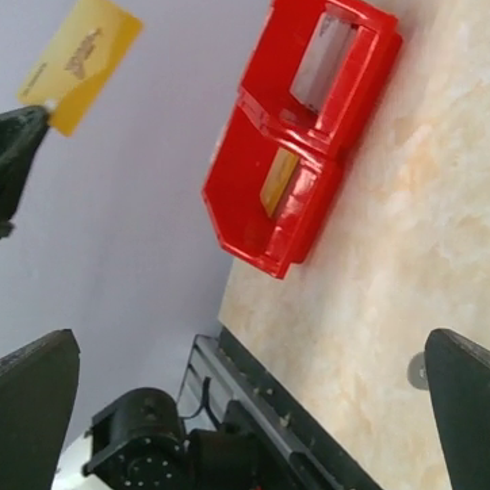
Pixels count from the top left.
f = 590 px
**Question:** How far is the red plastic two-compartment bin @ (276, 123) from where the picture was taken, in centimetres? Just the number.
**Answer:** 51.2

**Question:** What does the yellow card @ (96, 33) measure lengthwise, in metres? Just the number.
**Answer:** 0.075

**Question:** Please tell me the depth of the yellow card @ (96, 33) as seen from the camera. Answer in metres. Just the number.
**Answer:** 0.361

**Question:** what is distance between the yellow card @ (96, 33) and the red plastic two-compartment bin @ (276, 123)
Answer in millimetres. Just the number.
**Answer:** 190

